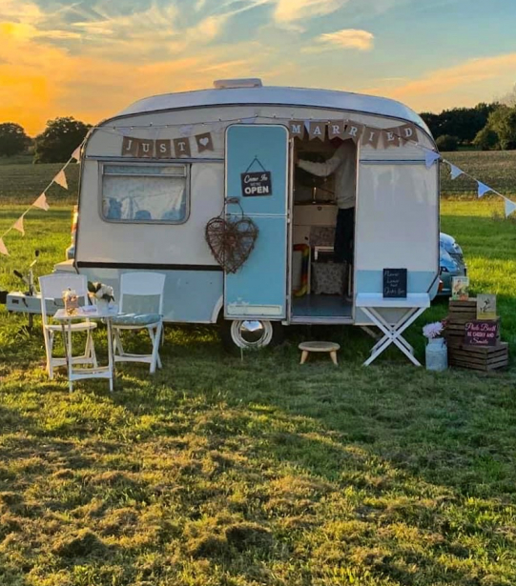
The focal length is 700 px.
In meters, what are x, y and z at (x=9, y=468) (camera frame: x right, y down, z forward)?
(-1.57, 1.10, 4.47)

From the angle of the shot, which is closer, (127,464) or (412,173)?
(127,464)

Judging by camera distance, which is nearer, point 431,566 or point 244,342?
point 431,566

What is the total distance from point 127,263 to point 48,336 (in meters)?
1.24

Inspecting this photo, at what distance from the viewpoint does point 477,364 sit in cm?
662

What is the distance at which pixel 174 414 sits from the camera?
215 inches

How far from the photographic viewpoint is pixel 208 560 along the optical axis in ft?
11.1

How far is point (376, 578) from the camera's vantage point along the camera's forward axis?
126 inches

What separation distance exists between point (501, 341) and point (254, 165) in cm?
309

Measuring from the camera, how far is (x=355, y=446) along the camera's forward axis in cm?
479

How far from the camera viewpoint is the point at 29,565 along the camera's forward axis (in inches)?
133

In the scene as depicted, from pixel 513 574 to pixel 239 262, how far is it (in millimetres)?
4336

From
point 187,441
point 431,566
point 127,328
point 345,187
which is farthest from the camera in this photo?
point 345,187

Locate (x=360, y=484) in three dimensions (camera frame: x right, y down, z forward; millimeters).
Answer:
(610, 1144, 4200)

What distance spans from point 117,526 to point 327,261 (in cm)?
585

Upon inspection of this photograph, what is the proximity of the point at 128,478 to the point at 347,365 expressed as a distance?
3.14 metres

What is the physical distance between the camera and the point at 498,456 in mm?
4603

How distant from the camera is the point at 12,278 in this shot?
11094 mm

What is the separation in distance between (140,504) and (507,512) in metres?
2.02

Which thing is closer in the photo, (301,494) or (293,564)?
(293,564)

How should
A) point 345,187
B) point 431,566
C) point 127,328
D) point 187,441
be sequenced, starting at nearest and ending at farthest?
1. point 431,566
2. point 187,441
3. point 127,328
4. point 345,187

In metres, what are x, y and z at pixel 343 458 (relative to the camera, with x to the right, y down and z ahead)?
(0.56, 1.08, 4.57)

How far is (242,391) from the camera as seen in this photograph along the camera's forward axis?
6.05 metres
